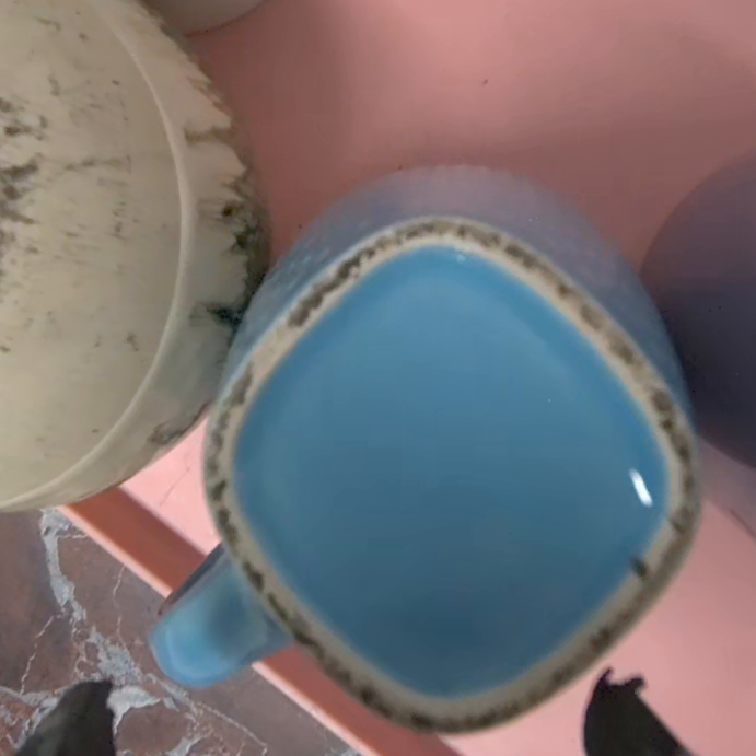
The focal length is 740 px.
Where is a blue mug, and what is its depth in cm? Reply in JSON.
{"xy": [451, 438], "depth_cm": 8.3}
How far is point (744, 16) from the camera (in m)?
0.171
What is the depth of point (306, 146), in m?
0.187
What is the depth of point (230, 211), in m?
0.135
